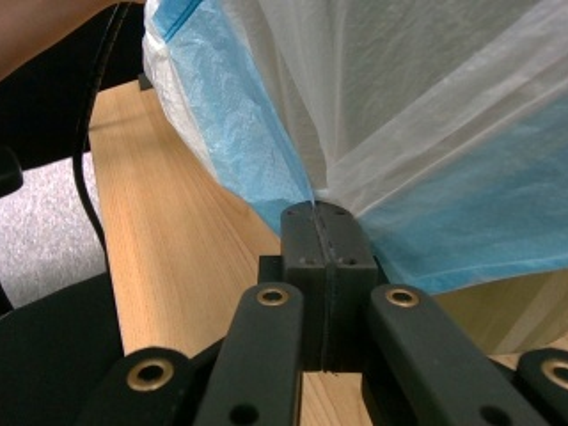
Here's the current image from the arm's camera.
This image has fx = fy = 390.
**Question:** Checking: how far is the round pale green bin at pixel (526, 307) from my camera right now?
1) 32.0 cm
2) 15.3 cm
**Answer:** 2

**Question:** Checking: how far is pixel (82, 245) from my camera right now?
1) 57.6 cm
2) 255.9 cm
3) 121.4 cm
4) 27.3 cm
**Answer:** 3

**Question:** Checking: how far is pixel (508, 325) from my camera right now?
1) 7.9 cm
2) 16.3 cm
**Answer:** 2

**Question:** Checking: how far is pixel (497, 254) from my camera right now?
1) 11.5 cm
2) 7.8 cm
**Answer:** 1

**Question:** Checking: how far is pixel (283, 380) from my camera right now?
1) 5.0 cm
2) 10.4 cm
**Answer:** 1

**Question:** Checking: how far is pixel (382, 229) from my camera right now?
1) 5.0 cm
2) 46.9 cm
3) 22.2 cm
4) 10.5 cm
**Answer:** 4

